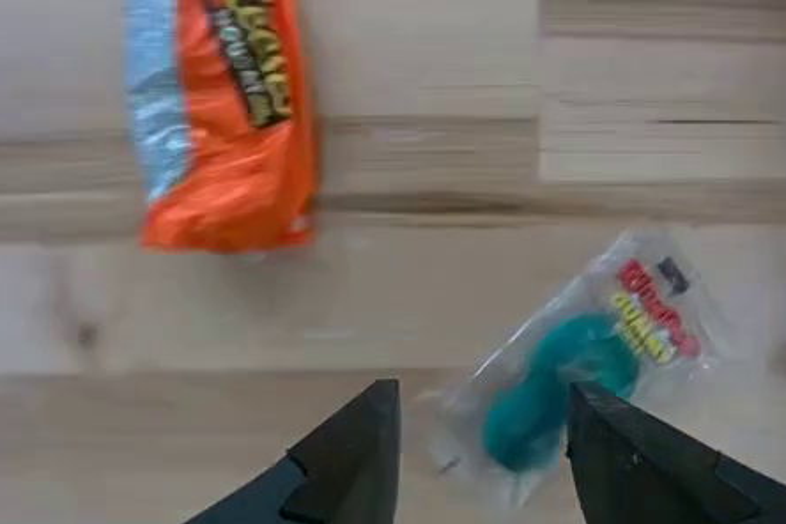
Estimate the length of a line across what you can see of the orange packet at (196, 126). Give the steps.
Real span ≈ 3.6 cm
Edge pixels: (131, 126), (314, 126)
Span in pixels = 314 − 131 = 183 px
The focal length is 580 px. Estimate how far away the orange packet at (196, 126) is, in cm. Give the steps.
Distance from the camera = focal length × real span ÷ span in pixels = 580 × 3.6 ÷ 183 = 11.4 cm
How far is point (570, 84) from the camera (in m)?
0.129
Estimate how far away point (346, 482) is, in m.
0.068
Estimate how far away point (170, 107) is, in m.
0.115
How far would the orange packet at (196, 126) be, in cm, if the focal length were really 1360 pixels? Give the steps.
Distance from the camera = focal length × real span ÷ span in pixels = 1360 × 3.6 ÷ 183 = 26.8 cm
